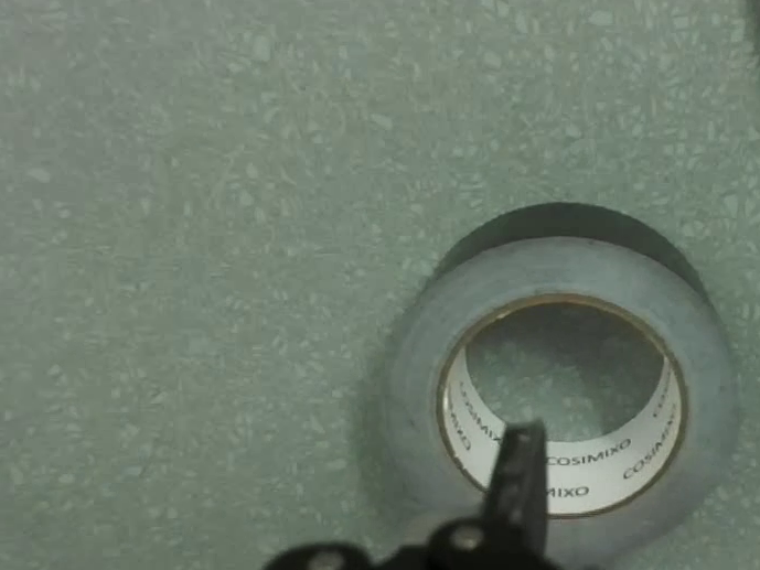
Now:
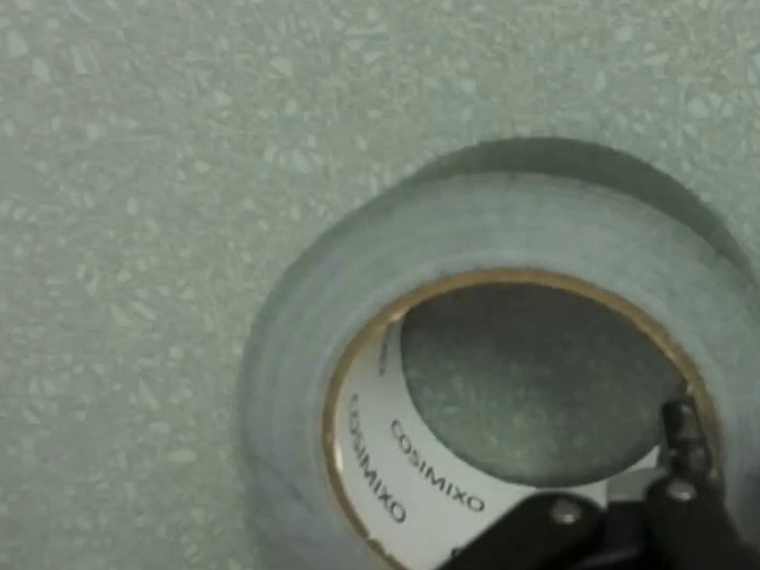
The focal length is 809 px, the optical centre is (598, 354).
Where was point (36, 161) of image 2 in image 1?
[254, 271]
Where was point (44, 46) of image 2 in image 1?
[265, 201]
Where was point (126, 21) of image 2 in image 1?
[319, 185]
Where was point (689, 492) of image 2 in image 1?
on the gripper
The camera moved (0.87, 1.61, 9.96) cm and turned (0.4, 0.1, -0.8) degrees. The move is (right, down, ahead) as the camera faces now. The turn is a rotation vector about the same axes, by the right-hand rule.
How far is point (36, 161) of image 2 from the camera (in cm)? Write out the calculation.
In image 1: (254, 271)
Lens distortion: small
With the camera's turn undone = (254, 271) rotated by (-0.4, -0.1, 0.8) degrees = (254, 272)
Disparity in x = 254 - 36 = 218 px
Pixels from centre = 254 - 598 = -344 px
Depth = (focal length * move right - pixels from centre * move ahead) / disparity = (809 * 0.87 - (-344) * 9.96) / 218 = (703.83 - (-3426.24)) / 218 = 4130.07 / 218 = 18.9 cm
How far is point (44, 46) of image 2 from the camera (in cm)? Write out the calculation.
In image 1: (265, 201)
Lens distortion: small
With the camera's turn undone = (265, 201) rotated by (-0.4, -0.1, 0.8) degrees = (266, 202)
Disparity in x = 266 - 44 = 222 px
Pixels from centre = 266 - 598 = -332 px
Depth = (focal length * move right - pixels from centre * move ahead) / disparity = (809 * 0.87 - (-332) * 9.96) / 222 = (703.83 - (-3306.72)) / 222 = 4010.55 / 222 = 18.1 cm
